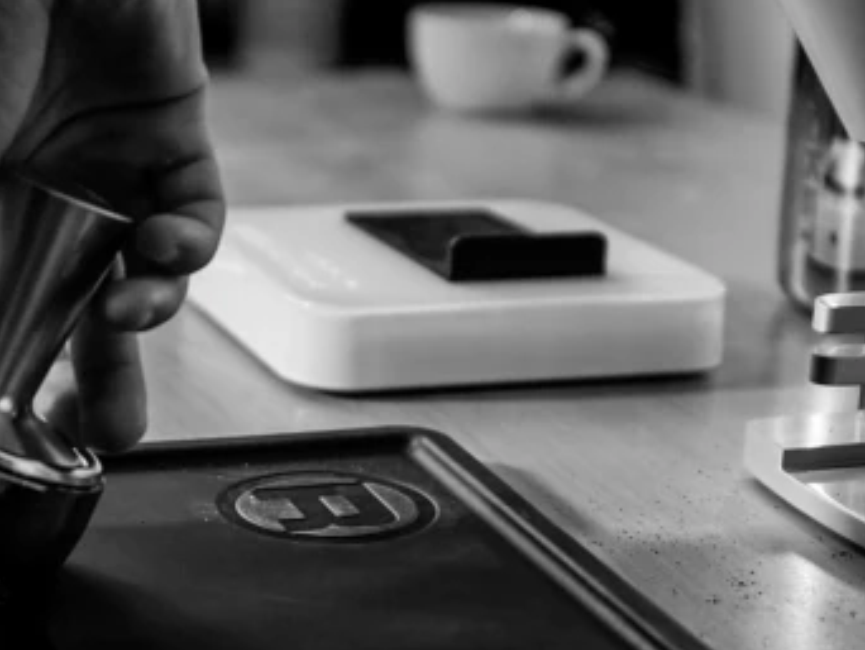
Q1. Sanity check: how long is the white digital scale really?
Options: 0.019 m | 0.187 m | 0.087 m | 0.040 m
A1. 0.187 m

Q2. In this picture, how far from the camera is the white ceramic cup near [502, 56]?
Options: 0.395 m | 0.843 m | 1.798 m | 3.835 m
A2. 1.798 m

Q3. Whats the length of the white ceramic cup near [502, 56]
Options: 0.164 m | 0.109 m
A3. 0.109 m

